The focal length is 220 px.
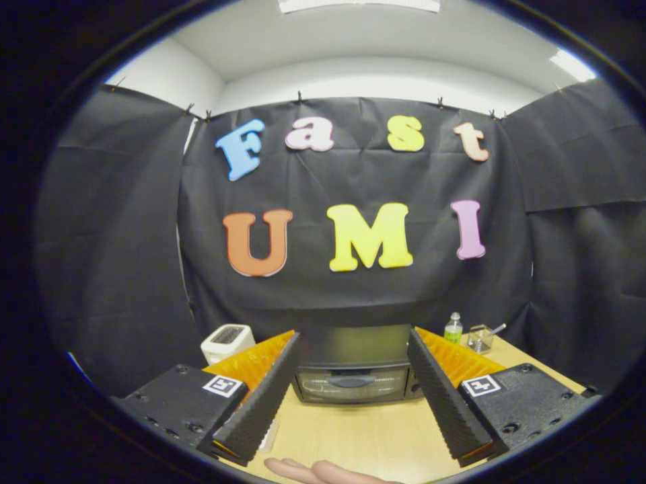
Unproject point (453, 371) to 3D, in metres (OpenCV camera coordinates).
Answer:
(0.060, 0.073, 0.072)

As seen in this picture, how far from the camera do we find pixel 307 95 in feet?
3.06

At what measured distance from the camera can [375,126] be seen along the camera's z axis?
88.2 cm

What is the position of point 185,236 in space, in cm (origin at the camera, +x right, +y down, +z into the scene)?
(-65.8, -3.3, 87.0)

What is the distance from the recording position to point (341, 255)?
0.86m

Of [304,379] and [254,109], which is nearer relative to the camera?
[304,379]

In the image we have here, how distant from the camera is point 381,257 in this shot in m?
0.85

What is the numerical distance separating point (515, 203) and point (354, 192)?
87.0cm

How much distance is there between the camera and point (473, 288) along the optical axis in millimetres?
797

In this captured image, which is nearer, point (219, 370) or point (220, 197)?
point (219, 370)

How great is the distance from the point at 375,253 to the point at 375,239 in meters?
0.06

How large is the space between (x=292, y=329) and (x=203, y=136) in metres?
1.25

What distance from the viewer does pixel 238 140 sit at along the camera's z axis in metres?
0.94

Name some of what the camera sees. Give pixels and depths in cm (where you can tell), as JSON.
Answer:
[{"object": "toaster oven", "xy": [352, 366], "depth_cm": 41.1}, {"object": "small white appliance", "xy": [227, 341], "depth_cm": 55.9}, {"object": "bench", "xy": [365, 441]}, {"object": "green-capped bottle", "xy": [452, 327], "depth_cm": 55.3}, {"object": "clear cup", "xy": [481, 339]}]

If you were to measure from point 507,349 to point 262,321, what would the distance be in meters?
1.01

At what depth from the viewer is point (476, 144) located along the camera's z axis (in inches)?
32.20

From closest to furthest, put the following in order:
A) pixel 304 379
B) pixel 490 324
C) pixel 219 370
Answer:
pixel 219 370 → pixel 304 379 → pixel 490 324

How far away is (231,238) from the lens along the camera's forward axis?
88.2 cm
